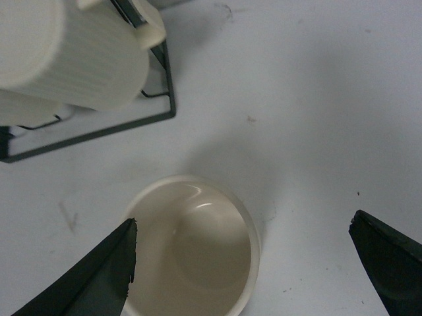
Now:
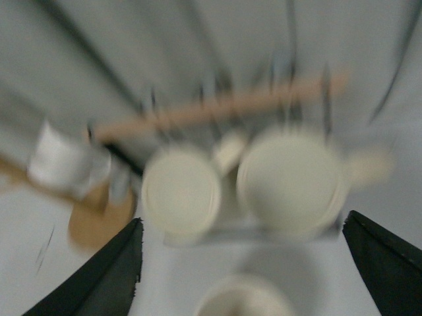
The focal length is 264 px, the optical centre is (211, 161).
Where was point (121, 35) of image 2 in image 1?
out of view
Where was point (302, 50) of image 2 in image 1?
out of view
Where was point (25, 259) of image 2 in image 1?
out of view
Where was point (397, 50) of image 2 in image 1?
out of view
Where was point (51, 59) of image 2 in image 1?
out of view
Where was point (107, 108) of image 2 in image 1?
out of view
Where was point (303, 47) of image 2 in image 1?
out of view
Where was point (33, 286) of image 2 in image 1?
out of view
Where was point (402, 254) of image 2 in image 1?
on the gripper
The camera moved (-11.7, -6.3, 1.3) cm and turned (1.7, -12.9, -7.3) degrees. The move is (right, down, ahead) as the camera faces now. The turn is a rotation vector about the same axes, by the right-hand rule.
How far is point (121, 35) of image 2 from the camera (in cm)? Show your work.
In image 1: out of view, so can't triangulate
Depth by eye ≈ 24.0 cm
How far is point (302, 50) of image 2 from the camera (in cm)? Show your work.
In image 1: out of view, so can't triangulate
Depth by eye ≈ 24.5 cm
